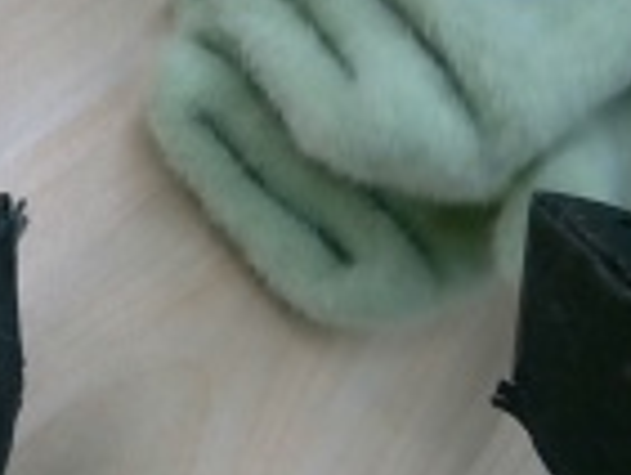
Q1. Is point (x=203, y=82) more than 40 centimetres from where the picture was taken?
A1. no

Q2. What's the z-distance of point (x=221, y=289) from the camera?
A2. The z-distance from the camera to point (x=221, y=289) is 17.0 centimetres.

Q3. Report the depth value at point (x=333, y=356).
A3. Point (x=333, y=356) lies at roughly 17.4 centimetres from the camera.

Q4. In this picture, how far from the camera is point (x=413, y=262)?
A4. The distance from the camera to point (x=413, y=262) comes out to 16.9 centimetres.

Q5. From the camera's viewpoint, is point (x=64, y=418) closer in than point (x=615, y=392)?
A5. no

